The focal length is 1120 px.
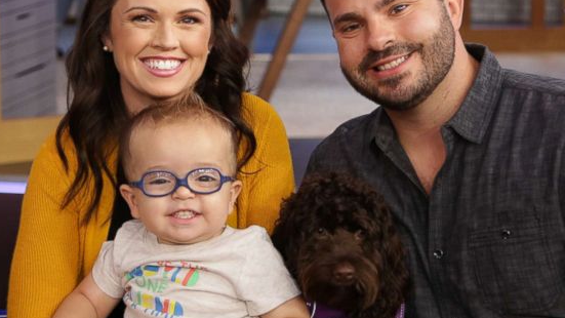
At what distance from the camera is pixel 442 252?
6.66ft

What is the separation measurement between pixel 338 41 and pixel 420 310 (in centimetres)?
52

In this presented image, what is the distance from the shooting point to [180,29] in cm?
212

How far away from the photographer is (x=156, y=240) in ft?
6.68

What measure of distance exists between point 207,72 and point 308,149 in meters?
2.65

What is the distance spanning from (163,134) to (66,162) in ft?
0.90

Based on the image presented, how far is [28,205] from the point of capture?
2.13m

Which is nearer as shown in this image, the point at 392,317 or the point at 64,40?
the point at 392,317

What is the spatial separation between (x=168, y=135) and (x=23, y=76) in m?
3.18

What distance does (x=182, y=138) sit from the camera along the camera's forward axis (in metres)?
1.95

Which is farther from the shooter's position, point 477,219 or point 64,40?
point 64,40

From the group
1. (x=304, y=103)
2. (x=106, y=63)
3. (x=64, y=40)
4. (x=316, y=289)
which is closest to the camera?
(x=316, y=289)

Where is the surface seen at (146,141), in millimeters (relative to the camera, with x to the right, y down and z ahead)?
(-238, -31, 1969)

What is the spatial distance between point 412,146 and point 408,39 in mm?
214

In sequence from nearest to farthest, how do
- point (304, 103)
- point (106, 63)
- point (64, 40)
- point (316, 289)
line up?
point (316, 289) → point (106, 63) → point (64, 40) → point (304, 103)

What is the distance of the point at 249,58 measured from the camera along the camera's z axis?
2.34 meters

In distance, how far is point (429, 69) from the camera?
6.69 ft

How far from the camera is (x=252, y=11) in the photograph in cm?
667

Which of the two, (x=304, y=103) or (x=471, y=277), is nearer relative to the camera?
(x=471, y=277)

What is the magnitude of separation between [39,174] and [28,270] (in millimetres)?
190

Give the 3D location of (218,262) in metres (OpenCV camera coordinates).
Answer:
(-0.11, 0.18, 1.95)

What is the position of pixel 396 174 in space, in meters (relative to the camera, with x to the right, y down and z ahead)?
(0.21, 0.03, 2.11)

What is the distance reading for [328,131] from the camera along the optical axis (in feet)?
17.6
